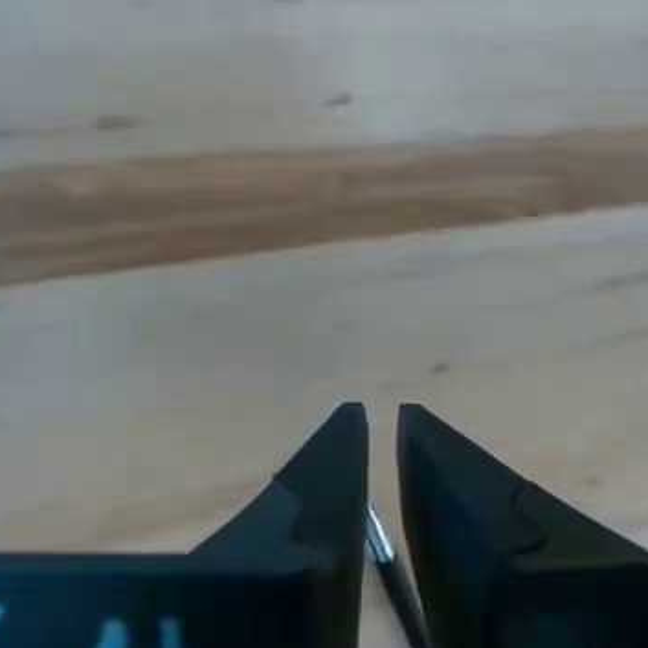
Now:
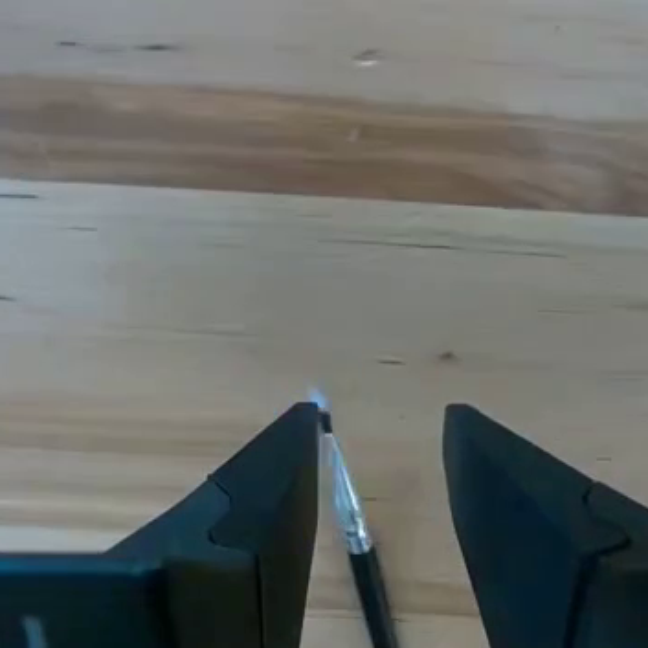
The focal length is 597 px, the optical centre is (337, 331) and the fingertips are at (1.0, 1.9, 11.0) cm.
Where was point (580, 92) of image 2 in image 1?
[528, 110]
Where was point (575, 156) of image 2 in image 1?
[528, 168]
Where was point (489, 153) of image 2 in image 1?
[455, 177]
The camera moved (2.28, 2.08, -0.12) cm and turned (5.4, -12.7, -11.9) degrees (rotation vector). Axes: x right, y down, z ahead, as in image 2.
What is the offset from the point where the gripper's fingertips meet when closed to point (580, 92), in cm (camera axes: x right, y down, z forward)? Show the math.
Same point in image 1: (528, 110)
Lens distortion: small
Without the rotation = (528, 110) rotated by (-5.4, 12.7, 11.9) degrees = (720, 213)
Parallax in x = 720 - 580 = 140 px
Pixels from centre = 720 - 337 = 383 px
Depth = (focal length × move right - pixels from centre × move ahead) / parallax = (597 × 2.28 - 383 × (-0.12)) / 140 = (1361.16 - (-45.96)) / 140 = 1407.12 / 140 = 10.1 cm
Right of the camera = (x - centre x) × depth / focal length = (580 - 337) × 10.1 / 597 = 4.1 cm
Down from the camera = (y - centre y) × depth / focal length = (92 - 331) × 10.1 / 597 = -4.0 cm
Offset = (right, down, depth) - fingertips = (4.1, -4.0, 10.1) - (1.0, 1.9, 11.0) = (3.1, -5.9, -0.9) cm
If I closed now, would that point be between the fingertips? no
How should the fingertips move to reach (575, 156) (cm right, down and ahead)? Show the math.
Same point in image 1: (528, 168)
Lens distortion: small
Without the rotation = (528, 168) rotated by (-5.4, 12.7, 11.9) degrees = (709, 273)
Parallax in x = 709 - 575 = 134 px
Pixels from centre = 709 - 337 = 372 px
Depth = (focal length × move right - pixels from centre × move ahead) / parallax = (597 × 2.28 - 372 × (-0.12)) / 134 = (1361.16 - (-44.64)) / 134 = 1405.8 / 134 = 10.5 cm
Right of the camera = (x - centre x) × depth / focal length = (575 - 337) × 10.5 / 597 = 4.2 cm
Down from the camera = (y - centre y) × depth / focal length = (156 - 331) × 10.5 / 597 = -3.1 cm
Offset = (right, down, depth) - fingertips = (4.2, -3.1, 10.5) - (1.0, 1.9, 11.0) = (3.2, -5.0, -0.5) cm
If I closed now, would that point be between the fingertips? no
